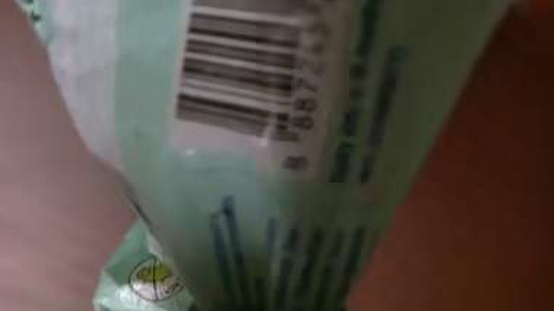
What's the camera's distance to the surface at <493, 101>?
7.5 inches.
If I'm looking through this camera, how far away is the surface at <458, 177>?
7.8 inches.
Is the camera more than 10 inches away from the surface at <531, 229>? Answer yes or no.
No.
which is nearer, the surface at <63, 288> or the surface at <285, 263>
The surface at <285, 263>.
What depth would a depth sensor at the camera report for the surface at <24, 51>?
5.8 inches.
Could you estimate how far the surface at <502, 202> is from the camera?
8.2 inches.
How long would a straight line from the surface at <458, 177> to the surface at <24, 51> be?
6.7 inches.
